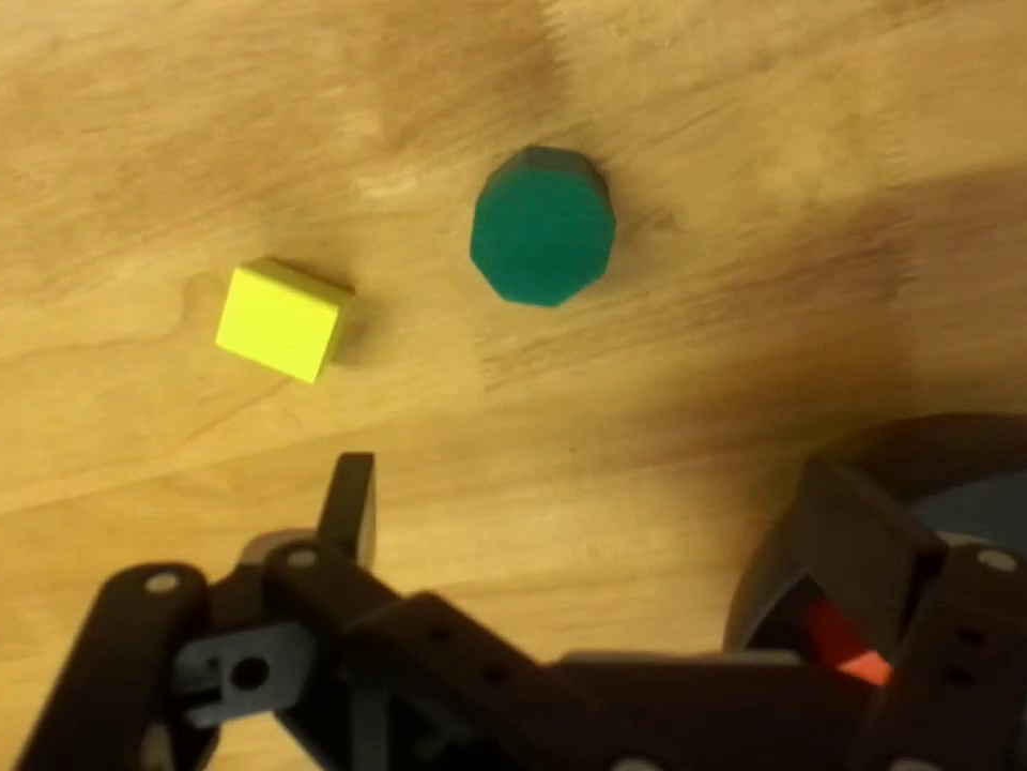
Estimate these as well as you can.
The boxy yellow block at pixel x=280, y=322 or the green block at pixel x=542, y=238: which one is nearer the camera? Closer: the green block
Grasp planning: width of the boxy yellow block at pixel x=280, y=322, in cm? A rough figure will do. It measures about 4 centimetres.
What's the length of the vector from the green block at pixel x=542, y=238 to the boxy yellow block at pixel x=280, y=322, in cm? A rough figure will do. Roughly 9 centimetres.
